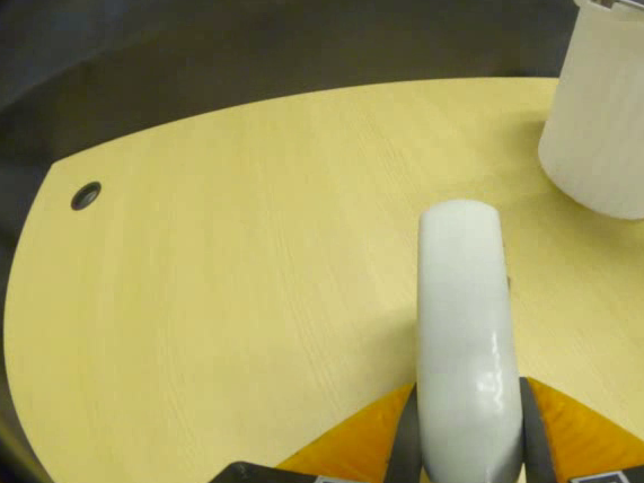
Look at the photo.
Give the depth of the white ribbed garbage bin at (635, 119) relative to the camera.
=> 211 millimeters
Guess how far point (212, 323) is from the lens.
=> 292 millimeters
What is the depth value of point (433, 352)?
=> 123 millimeters
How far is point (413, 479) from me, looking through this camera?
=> 79 millimeters
